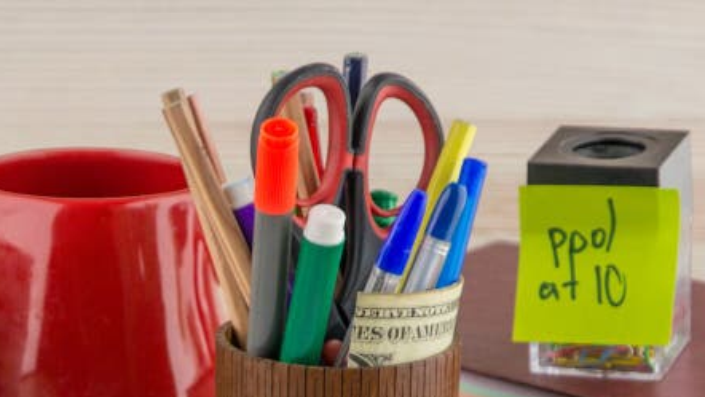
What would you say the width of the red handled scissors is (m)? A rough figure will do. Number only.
0.06
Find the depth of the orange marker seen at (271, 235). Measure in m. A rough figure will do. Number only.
0.70
